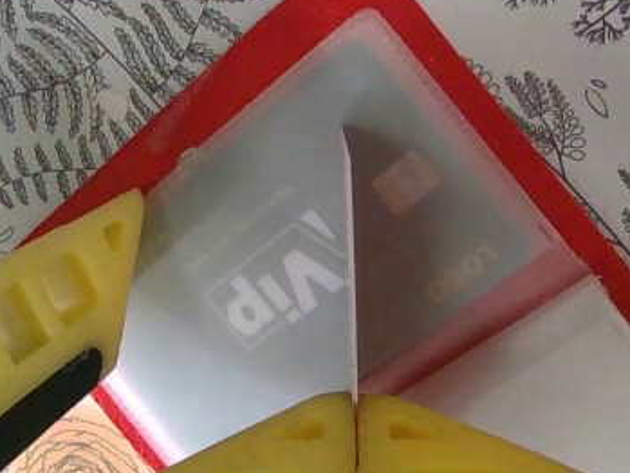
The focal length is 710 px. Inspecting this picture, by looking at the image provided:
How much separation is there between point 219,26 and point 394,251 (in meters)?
0.06

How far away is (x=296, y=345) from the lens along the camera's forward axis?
14.9 cm

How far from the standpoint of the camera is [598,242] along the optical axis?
13.2 centimetres

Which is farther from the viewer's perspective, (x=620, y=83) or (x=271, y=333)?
(x=271, y=333)

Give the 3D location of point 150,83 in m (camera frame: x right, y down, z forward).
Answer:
(-0.034, -0.032, 0.144)

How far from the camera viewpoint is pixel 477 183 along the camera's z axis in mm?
133

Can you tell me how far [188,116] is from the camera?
5.59 inches

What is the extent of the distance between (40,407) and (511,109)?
95 mm

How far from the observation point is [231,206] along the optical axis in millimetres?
144

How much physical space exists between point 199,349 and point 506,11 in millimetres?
94

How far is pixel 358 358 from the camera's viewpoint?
14.6cm

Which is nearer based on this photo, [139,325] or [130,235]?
[130,235]

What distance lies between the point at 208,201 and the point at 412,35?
53 mm

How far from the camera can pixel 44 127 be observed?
153 millimetres

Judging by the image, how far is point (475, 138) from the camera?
0.431ft

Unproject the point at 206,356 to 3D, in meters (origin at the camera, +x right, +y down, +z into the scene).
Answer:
(-0.023, 0.025, 0.155)

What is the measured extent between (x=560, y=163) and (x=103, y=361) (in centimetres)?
8.9

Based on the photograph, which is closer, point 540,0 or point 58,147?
point 540,0

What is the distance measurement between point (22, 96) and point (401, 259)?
0.289 ft

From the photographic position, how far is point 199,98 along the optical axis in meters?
0.14

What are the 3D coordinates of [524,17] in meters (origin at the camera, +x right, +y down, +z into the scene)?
(0.039, -0.040, 0.125)
